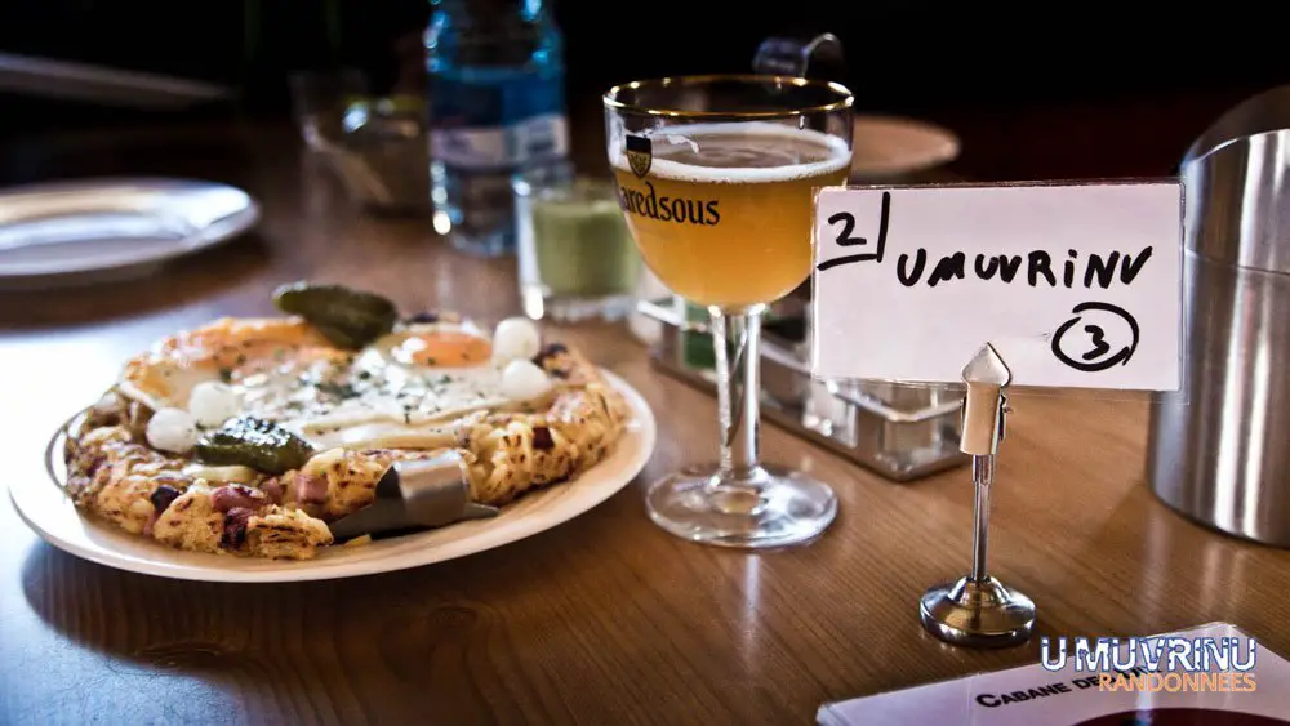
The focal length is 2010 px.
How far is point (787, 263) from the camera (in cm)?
74.2
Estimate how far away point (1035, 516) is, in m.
0.769
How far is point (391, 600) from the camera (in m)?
0.720
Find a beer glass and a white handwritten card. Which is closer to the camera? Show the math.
Beer glass: pixel (732, 264), depth ≈ 74.0 cm
White handwritten card: pixel (1002, 283), depth ≈ 65.7 cm
Comparison: 65.7 < 74.0
Answer: white handwritten card
